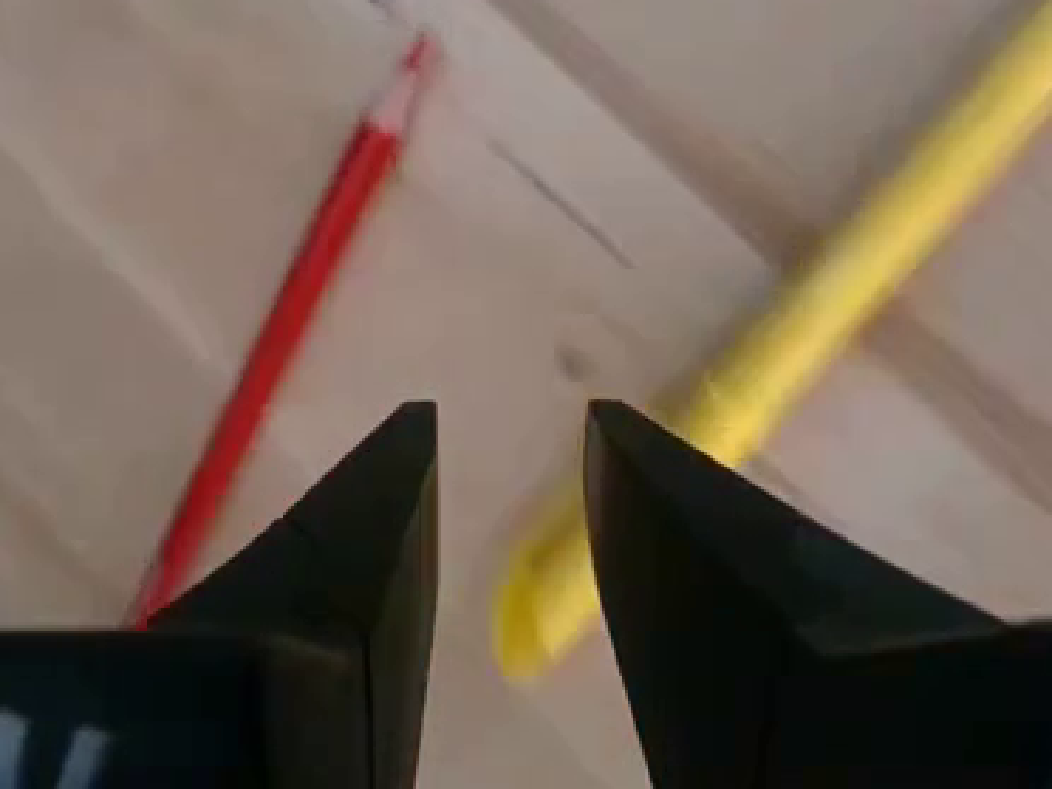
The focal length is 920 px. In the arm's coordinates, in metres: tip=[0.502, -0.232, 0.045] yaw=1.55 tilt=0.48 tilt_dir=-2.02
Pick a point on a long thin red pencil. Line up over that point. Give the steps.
Long thin red pencil: at (377, 139)
Where the gripper would land: (612, 355)
Gap right in the picture ~ -0.038 m
Gap up in the picture ~ 0.034 m
Picture right, in the arm's axes = (cos(yaw), sin(yaw)) = (cos(1.55), sin(1.55)) = (0.021, 1.000)
Picture up, in the arm's axes = (-sin(yaw), cos(yaw)) = (-1.000, 0.021)
Move = gap right * picture right + gap up * picture up = -0.038 * (0.021, 1.000) + 0.034 * (-1.000, 0.021) = (-0.035, -0.037) m
Goal = tip + move = (0.502, -0.232) + (-0.035, -0.037) = (0.467, -0.269) m
Distance to move = sqrt((-0.035)**2 + (-0.037)**2) = 0.051 m
Lined up already (within 0.02 m)? 0.051 >= 0.02, so no
